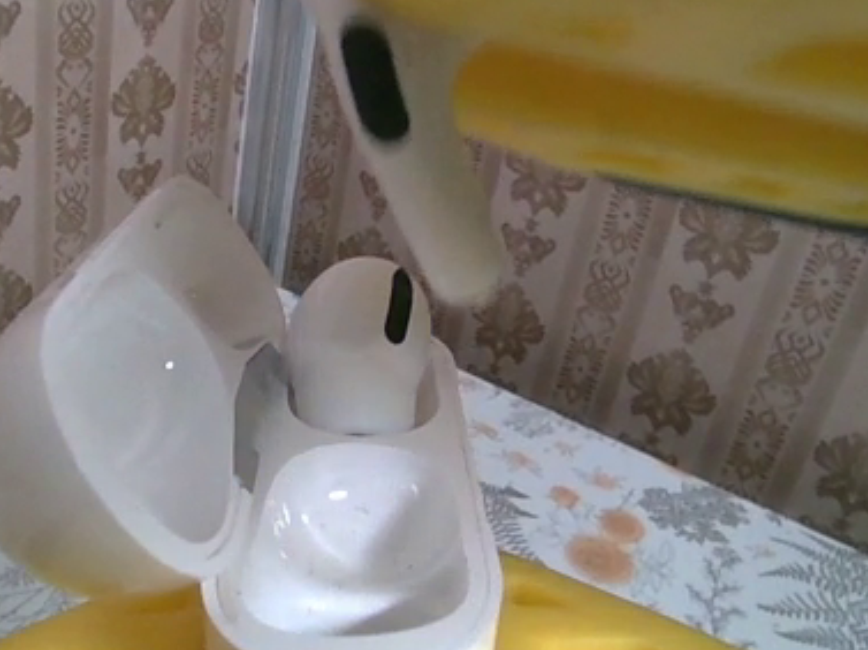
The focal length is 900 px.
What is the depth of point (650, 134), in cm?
7.2
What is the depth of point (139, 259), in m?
0.08
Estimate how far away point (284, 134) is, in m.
0.82
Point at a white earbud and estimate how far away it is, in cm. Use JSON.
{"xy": [358, 339], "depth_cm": 8.6}
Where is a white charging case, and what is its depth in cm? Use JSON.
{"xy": [139, 455], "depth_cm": 5.9}
